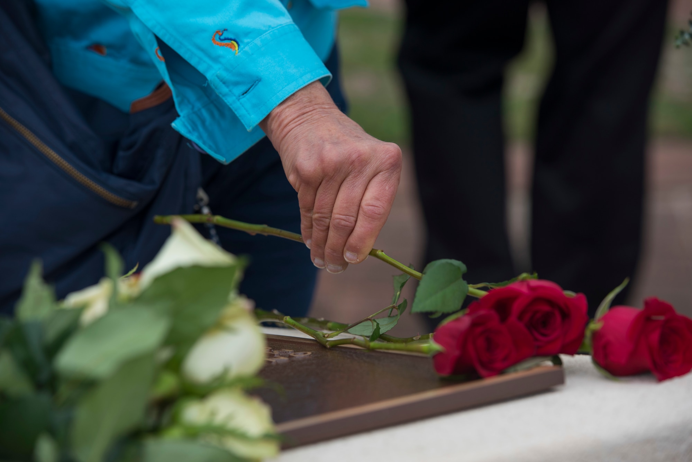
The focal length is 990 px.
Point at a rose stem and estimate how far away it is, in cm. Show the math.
Pixel: (292, 236)
Endpoints: (156, 216), (483, 291)
Span in the image = sqrt((483 - 156)^2 + (291 - 216)^2) = 335 px
Actual span ≈ 32.1 cm
Distance = focal length * actual span / span in the image = 990 * 32.1 / 335 = 94.9 cm
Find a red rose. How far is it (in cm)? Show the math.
Pixel: (540, 314)
Endpoints: (488, 293), (583, 332)
Span in the image = sqrt((583 - 488)^2 + (332 - 293)^2) = 103 px
Actual span ≈ 7.9 cm
Distance = focal length * actual span / span in the image = 990 * 7.9 / 103 = 75.9 cm
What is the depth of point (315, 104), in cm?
89.2
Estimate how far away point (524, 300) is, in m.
0.758
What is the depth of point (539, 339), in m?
0.756
